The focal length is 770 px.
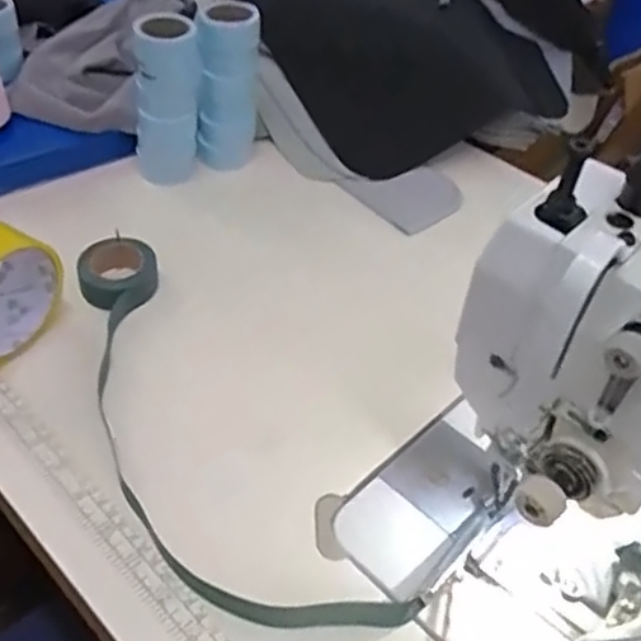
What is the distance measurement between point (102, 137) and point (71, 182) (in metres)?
0.049

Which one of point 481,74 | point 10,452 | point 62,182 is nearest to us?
point 10,452

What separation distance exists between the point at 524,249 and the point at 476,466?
0.676 feet

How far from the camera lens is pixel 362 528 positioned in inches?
17.80

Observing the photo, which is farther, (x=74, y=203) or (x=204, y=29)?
(x=74, y=203)

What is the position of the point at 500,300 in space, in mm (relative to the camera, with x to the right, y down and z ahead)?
(77, -9, 337)

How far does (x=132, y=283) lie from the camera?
55.3 cm

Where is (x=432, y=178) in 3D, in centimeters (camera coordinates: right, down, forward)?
(10.1, -13.0, 70.3)

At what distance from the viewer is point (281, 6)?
709mm

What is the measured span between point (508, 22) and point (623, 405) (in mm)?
631

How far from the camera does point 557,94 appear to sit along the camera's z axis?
2.569 feet

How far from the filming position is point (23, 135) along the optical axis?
68.0 centimetres

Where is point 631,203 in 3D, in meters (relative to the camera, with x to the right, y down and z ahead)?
(0.124, -0.047, 0.313)

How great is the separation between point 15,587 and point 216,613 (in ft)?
2.051

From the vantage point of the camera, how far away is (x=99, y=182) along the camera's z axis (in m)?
0.689

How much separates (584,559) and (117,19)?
2.216 feet

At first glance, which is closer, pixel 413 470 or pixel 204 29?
pixel 413 470

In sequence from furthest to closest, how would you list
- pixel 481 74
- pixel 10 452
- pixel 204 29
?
pixel 481 74 > pixel 204 29 > pixel 10 452

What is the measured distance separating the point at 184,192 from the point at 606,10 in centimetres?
216.5

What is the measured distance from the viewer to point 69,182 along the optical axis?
680 millimetres

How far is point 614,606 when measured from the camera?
0.425m

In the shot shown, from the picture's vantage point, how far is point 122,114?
67.5 centimetres

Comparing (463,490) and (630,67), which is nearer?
(463,490)
